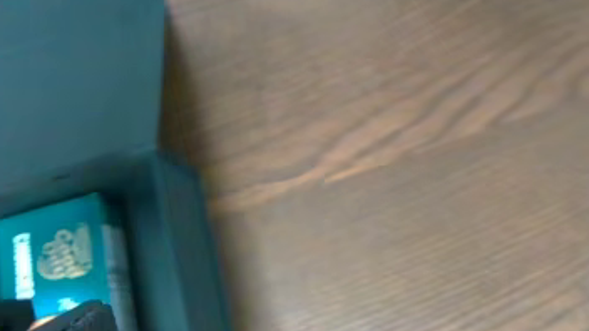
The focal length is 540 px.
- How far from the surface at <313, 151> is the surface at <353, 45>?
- Around 3.9 inches.
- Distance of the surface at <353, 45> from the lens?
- Somewhere near 18.4 inches.
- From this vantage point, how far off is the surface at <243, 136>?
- Approximately 18.4 inches.
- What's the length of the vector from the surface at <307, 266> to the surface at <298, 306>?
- It comes to 1.2 inches.
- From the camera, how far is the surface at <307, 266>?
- 17.0 inches.
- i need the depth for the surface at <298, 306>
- Estimated at 16.7 inches.
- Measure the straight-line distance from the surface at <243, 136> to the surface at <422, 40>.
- That's roughly 6.8 inches.
